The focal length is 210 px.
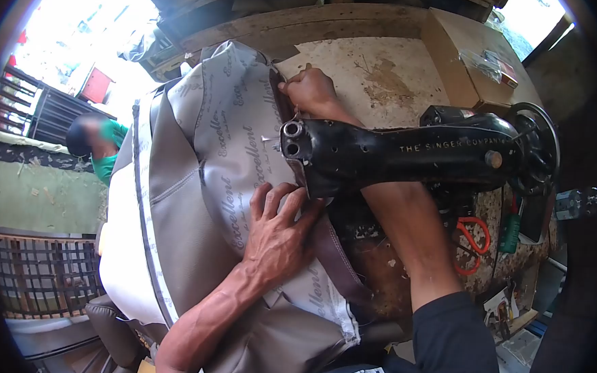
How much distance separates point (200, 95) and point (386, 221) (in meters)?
0.317

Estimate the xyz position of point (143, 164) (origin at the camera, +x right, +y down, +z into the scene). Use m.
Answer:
(-0.336, -0.051, 0.360)

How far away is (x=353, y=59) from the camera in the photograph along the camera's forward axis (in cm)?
36.5

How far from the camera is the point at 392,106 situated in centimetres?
33.7

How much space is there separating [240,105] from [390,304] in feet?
1.423

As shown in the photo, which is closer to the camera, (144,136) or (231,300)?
(231,300)

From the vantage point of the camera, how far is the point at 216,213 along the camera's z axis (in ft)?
0.963

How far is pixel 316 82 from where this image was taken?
0.942 ft

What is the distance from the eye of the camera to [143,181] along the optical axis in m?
0.353

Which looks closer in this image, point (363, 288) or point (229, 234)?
point (363, 288)

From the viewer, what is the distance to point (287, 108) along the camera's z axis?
1.102 feet

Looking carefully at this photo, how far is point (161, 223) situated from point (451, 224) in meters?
0.504

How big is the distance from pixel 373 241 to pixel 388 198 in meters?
0.100

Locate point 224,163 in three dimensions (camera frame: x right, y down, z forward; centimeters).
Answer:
(-12.1, -3.9, 32.5)

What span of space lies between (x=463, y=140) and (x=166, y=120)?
0.410m

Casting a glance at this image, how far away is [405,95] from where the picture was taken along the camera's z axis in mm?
336

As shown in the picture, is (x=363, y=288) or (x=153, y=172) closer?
(x=363, y=288)

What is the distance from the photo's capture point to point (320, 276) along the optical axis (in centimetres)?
28.0

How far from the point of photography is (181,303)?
27.0cm

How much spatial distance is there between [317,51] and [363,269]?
0.438 m

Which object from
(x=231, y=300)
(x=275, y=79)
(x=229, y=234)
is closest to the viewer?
(x=231, y=300)

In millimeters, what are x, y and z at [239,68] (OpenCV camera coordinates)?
(-103, -207, 313)

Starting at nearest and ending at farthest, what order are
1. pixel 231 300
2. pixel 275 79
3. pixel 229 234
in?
pixel 231 300
pixel 229 234
pixel 275 79
